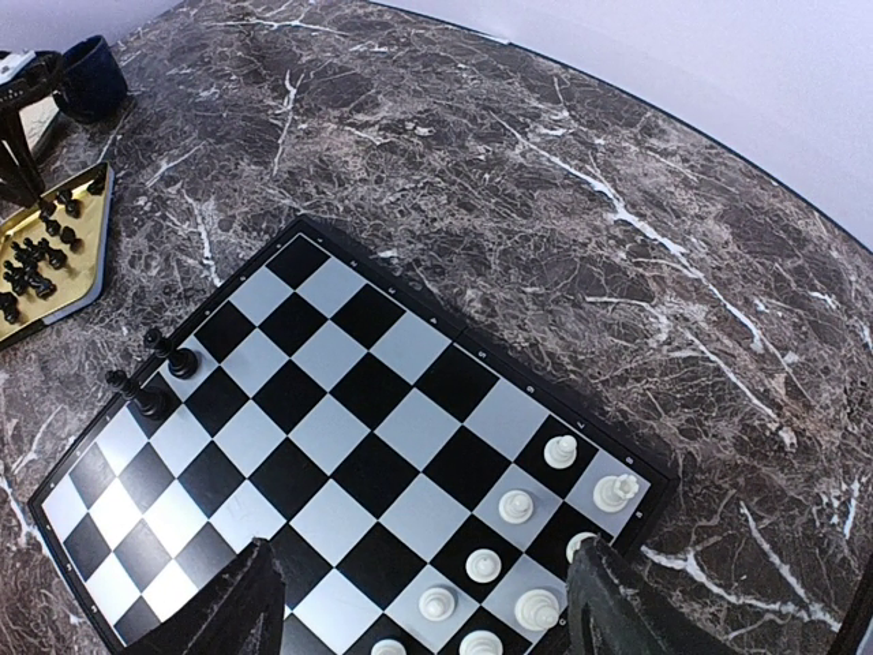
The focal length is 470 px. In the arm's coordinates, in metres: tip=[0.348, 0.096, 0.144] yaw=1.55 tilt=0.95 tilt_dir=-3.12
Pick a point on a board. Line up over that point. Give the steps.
Board: at (347, 429)
Spot straight below the gripper: (440, 565)
Error right in the image ~ -0.047 m
Error up in the image ~ 0.068 m
Image right, in the arm's axes = (cos(yaw), sin(yaw)) = (cos(1.55), sin(1.55)) = (0.021, 1.000)
Image up, in the arm's axes = (-sin(yaw), cos(yaw)) = (-1.000, 0.021)
Move = error right * image right + error up * image up = -0.047 * (0.021, 1.000) + 0.068 * (-1.000, 0.021) = (-0.069, -0.046) m
New position = tip + move = (0.348, 0.096) + (-0.069, -0.046) = (0.279, 0.050) m
Distance to move = sqrt((-0.069)**2 + (-0.046)**2) = 0.083 m
Already lined up (within 0.02 m)? 0.083 >= 0.02, so no
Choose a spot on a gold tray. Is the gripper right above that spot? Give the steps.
Gold tray: at (77, 280)
Spot straight below the gripper: (440, 565)
Error right in the image ~ -0.303 m
Error up in the image ~ 0.191 m
Image right, in the arm's axes = (cos(yaw), sin(yaw)) = (cos(1.55), sin(1.55)) = (0.021, 1.000)
Image up, in the arm's axes = (-sin(yaw), cos(yaw)) = (-1.000, 0.021)
Move = error right * image right + error up * image up = -0.303 * (0.021, 1.000) + 0.191 * (-1.000, 0.021) = (-0.197, -0.299) m
New position = tip + move = (0.348, 0.096) + (-0.197, -0.299) = (0.151, -0.203) m
Distance to move = sqrt((-0.197)**2 + (-0.299)**2) = 0.358 m
Lined up (within 0.02 m)? 0.358 >= 0.02, so no
